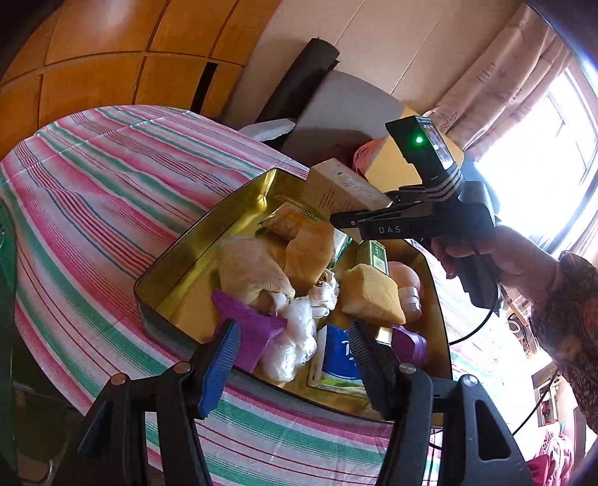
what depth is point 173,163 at Depth: 0.306 meters.
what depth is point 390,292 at Depth: 0.235 meters.
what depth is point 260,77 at Depth: 0.998 meters.
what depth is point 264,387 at Depth: 0.122 meters.
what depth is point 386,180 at Depth: 0.927 meters.
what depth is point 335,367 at Depth: 0.161 meters.
